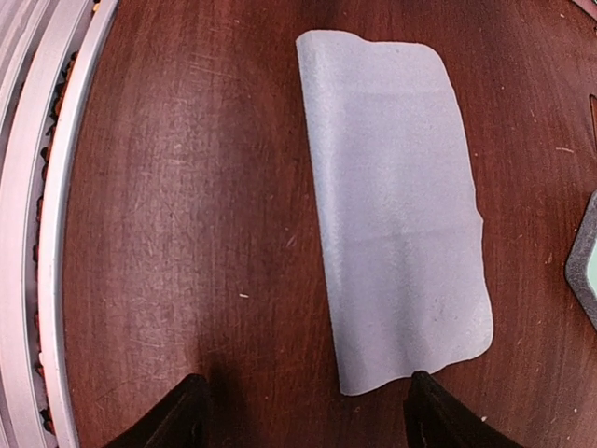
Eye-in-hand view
Operator: What's the distance from my viewpoint to the surface at (497, 276)? Reply in plain English.
Robot: The distance between the lens and the surface at (497, 276) is 12.0 cm.
Operator: Need depth of the surface at (147, 337) from the camera. Reply in plain English.
Robot: From where the picture was taken, the surface at (147, 337) is about 10.1 cm away.
Operator: depth of the metal rail at pixel (47, 233)
Reply in plain English.
Robot: Relative to the camera, the metal rail at pixel (47, 233) sits at a depth of 9.8 cm.
Operator: What's the z-distance of the surface at (381, 433) from the camera? Reply in plain English.
Robot: The surface at (381, 433) has a depth from the camera of 10.8 cm.
